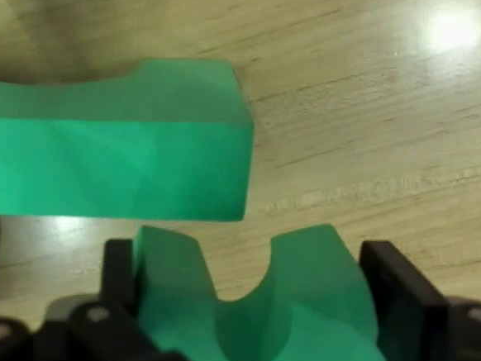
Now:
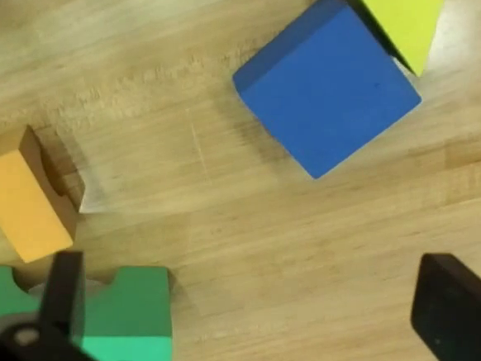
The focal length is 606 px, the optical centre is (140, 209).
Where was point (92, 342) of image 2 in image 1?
[95, 130]
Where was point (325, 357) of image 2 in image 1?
[478, 247]
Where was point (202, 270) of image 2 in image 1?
[288, 69]
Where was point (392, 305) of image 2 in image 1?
out of view
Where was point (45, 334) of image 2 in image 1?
on the gripper
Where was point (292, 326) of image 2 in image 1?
[432, 187]
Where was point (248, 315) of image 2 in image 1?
[359, 162]
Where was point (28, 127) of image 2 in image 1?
out of view
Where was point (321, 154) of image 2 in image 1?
out of view
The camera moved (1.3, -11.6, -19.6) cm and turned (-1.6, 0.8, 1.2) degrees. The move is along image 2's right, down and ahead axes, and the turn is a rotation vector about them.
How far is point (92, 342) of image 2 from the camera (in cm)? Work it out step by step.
Same point in image 1: (95, 130)
Lens distortion: small
Without the rotation = (95, 130) rotated by (1.6, -0.8, -1.2) degrees = (84, 114)
Disparity in y = 114 - 342 = -228 px
Pixels from centre = 114 - 209 = -95 px
Depth = (focal length · move down - pixels from centre · move ahead) / disparity = (606 · (-11.6) - (-95) · (-19.6)) / (-228) = (-7029.6 - 1862) / (-228) = -8891.6 / (-228) = 39.0 cm
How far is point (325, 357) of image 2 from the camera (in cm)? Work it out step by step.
Same point in image 1: (478, 247)
Lens distortion: small
Without the rotation = (478, 247) rotated by (1.6, -0.8, -1.2) degrees = (467, 223)
Disparity in x = 467 - 325 = 142 px
Pixels from centre = 467 - 140 = 327 px
Depth = (focal length · move right - pixels from centre · move ahead) / disparity = (606 · 1.3 - 327 · (-19.6)) / 142 = (787.8 - (-6409.2)) / 142 = 7197 / 142 = 50.7 cm
